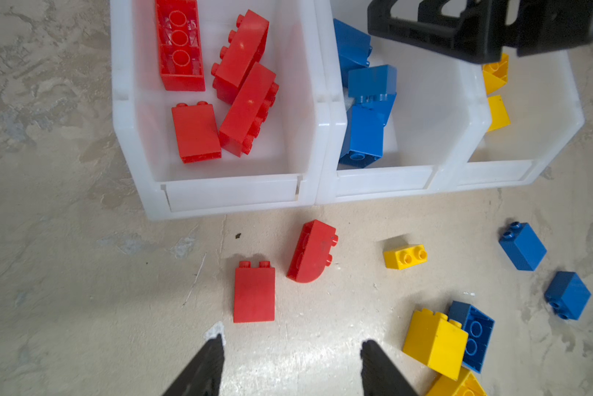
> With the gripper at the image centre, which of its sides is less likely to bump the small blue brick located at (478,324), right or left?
left
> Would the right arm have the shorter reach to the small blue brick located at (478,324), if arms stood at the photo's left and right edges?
yes
